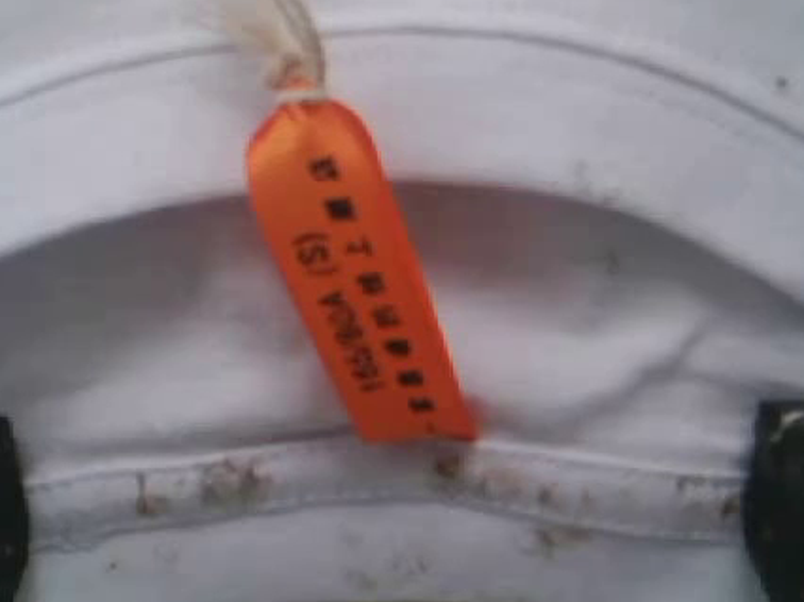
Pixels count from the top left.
Locate the orange neck tag with one point. Answer missing if you can't see it.
Answer: (355, 274)
Locate the collar with one point. Answer missing if you can't see it.
Answer: (397, 519)
